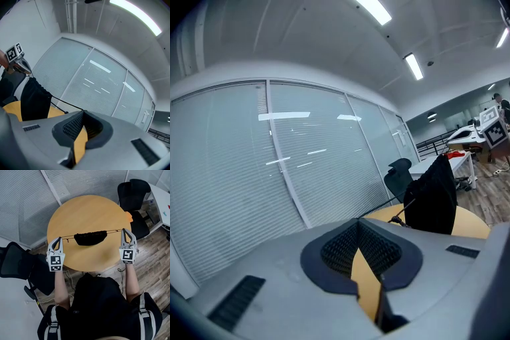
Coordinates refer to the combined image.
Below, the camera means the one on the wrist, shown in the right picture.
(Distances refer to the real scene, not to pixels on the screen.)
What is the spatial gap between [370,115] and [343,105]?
660 mm

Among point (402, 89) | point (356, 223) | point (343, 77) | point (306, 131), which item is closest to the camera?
point (356, 223)

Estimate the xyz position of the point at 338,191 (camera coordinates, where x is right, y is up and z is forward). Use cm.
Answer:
(-1.7, -20.1, 92.6)

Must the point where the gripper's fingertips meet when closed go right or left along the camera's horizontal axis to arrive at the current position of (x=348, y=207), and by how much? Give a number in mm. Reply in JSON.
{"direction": "right", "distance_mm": 59}

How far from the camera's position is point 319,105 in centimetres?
103.0

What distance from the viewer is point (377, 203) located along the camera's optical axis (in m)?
1.183

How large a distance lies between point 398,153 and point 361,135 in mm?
1230

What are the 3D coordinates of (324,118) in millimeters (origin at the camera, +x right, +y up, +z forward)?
(-181, 569, 1033)

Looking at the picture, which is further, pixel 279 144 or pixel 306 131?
pixel 306 131

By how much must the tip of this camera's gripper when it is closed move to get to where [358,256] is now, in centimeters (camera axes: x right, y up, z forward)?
(6.6, -43.3, 34.3)

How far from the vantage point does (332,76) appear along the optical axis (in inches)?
51.67

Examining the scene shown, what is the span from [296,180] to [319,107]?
2.732 feet

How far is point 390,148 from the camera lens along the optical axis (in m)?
1.774

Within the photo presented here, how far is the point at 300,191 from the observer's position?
745 millimetres

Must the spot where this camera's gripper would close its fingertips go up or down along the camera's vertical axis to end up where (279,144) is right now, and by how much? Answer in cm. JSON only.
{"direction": "up", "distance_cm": 24.8}

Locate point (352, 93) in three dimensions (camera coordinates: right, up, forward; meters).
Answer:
(0.191, 1.360, 1.509)

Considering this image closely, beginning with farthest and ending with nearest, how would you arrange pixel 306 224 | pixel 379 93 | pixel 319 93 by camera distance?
1. pixel 379 93
2. pixel 319 93
3. pixel 306 224

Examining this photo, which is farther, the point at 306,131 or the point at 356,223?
the point at 306,131

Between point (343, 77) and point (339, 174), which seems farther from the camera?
point (343, 77)

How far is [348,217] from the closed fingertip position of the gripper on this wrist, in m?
0.900

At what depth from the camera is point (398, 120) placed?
2.828 metres

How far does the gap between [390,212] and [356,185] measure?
44.6cm

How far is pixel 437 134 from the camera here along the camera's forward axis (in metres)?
3.236

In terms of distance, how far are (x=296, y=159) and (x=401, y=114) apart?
14.111ft

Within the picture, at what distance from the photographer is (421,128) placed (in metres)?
3.604

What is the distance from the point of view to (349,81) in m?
1.598

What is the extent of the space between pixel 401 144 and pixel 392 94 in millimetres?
2410
